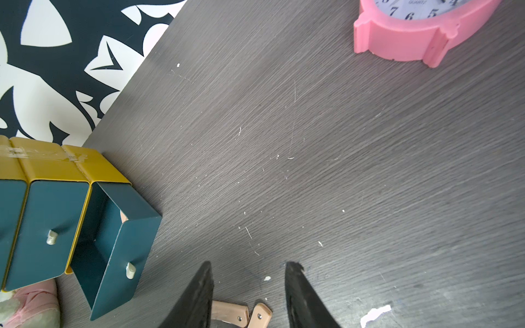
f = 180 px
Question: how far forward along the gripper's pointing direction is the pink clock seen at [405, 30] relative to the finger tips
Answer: Roughly 4.9 in.

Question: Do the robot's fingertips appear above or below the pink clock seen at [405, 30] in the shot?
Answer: Below.

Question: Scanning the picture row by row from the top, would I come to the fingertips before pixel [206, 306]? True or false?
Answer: True.

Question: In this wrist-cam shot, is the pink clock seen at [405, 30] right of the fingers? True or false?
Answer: True

